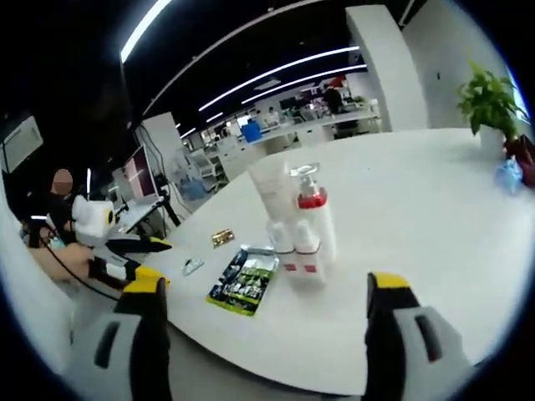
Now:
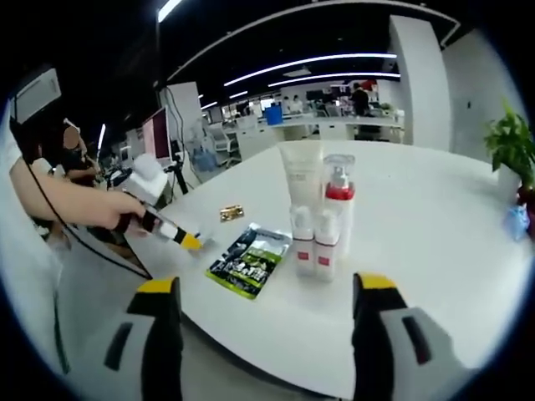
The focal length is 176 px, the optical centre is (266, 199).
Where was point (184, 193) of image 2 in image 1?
[177, 225]
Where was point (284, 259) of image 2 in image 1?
[277, 273]
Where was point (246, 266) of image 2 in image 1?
[242, 286]
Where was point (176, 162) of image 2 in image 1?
[163, 197]
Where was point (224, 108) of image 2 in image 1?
[203, 133]
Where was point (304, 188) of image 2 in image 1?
[278, 204]
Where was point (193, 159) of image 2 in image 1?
[181, 189]
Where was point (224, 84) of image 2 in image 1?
[199, 109]
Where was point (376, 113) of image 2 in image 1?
[350, 107]
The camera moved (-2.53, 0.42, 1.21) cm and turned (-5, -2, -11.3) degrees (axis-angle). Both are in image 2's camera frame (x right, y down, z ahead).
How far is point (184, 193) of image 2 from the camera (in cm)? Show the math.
Match in image 1: (177, 225)
Lens distortion: too large to triangulate
Depth by eye ≈ 86.0 cm
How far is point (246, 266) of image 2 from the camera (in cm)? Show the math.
Match in image 1: (242, 286)
Lens distortion: too large to triangulate
Depth by eye ≈ 28.3 cm
